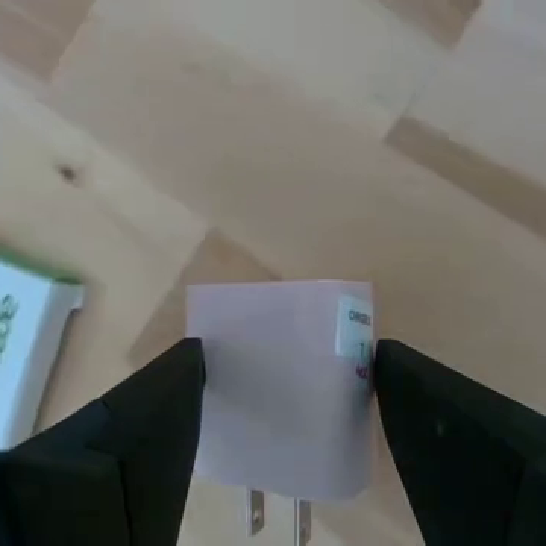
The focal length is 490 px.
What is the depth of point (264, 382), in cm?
10.2
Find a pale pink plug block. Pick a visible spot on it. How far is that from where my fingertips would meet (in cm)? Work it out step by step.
Where the fingertips would meet: at (295, 364), depth ≈ 11.0 cm
Pale pink plug block: at (276, 378), depth ≈ 10.1 cm
Ahead = object depth − fingertip depth = 10.1 − 11.0 = -0.9 cm
Right of the fingertips ≈ -0.5 cm
Down from the fingertips ≈ 0.2 cm
Total distance = √(ahead² + right² + down²) = √((-0.9)² + (-0.5)² + 0.2²) = 1.0 cm
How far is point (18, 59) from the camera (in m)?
0.145
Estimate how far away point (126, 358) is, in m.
0.135
